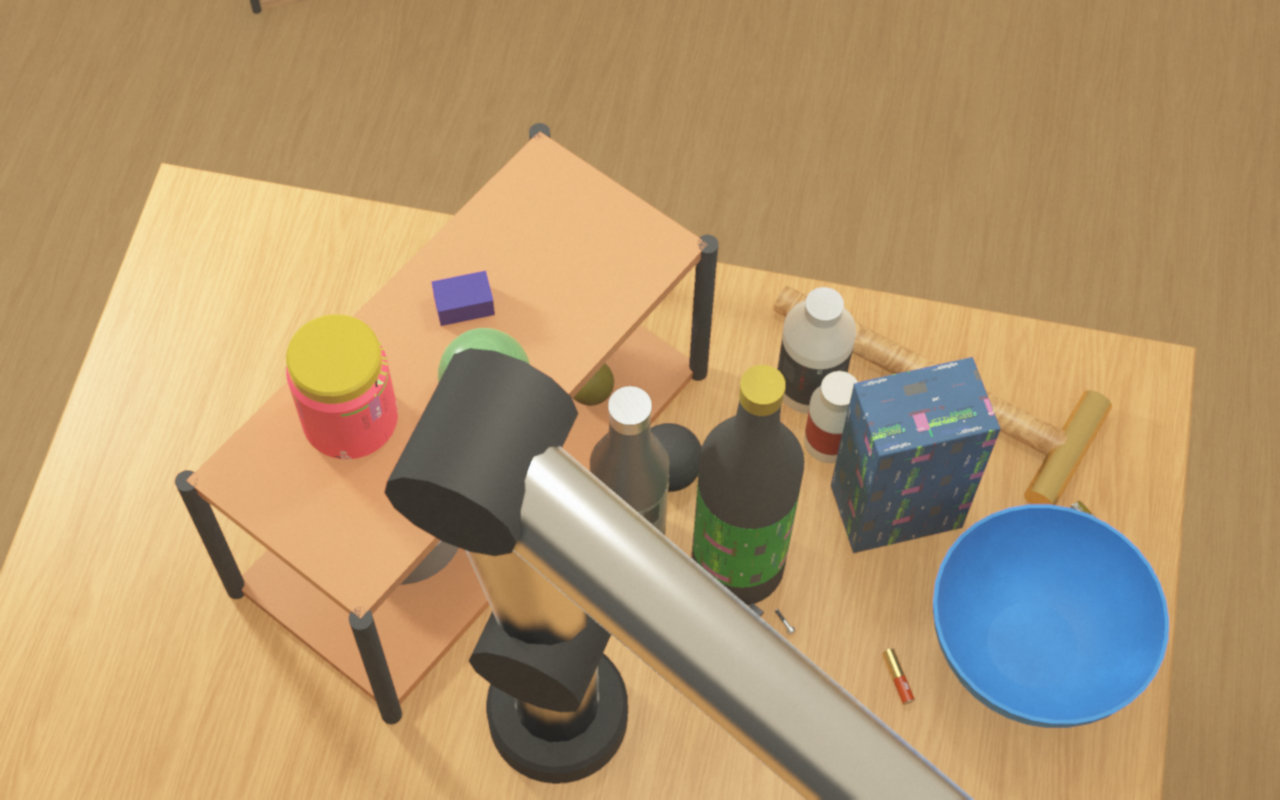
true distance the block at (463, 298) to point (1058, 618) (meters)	0.5
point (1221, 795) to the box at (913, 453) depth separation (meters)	0.9
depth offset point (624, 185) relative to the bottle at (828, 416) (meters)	1.2
